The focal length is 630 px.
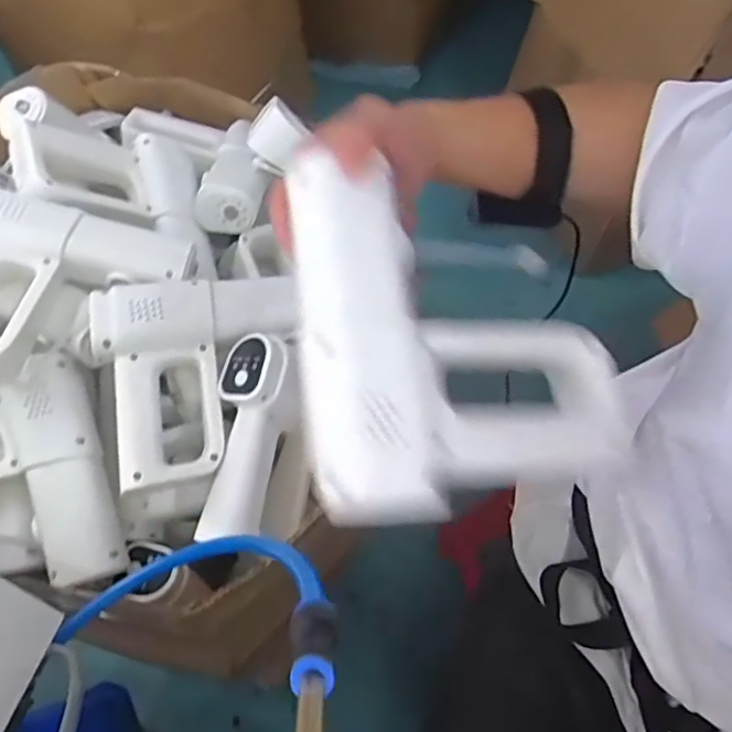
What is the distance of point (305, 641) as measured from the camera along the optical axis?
89.5 centimetres

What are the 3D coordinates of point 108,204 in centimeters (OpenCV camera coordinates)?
(-25.4, -15.9, 62.3)

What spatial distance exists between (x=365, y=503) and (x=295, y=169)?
196mm

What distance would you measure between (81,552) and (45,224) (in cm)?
29.4

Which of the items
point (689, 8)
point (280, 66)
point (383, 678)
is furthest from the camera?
point (280, 66)

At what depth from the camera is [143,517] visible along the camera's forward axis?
0.604 metres

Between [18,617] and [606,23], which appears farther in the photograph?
[606,23]

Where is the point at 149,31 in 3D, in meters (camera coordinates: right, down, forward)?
(-0.389, -0.601, 1.134)

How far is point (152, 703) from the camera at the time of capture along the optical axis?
40.76 inches

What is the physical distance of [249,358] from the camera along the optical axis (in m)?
0.543

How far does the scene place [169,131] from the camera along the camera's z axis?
2.504 feet

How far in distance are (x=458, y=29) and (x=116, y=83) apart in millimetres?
1287

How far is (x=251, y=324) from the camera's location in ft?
1.934

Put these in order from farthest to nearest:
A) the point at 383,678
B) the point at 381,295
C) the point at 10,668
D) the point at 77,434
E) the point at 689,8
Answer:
the point at 689,8, the point at 383,678, the point at 77,434, the point at 10,668, the point at 381,295

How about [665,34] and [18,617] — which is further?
[665,34]

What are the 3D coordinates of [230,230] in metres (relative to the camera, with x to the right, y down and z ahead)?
(-0.146, -0.146, 0.680)

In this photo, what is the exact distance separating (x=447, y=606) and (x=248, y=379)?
0.565 metres

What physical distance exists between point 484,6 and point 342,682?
1.671 metres

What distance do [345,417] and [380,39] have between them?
175.0 centimetres

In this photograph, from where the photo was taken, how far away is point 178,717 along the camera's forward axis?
1038 mm

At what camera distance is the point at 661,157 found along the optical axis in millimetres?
388

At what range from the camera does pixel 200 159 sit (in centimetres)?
73.9

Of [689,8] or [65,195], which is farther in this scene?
[689,8]
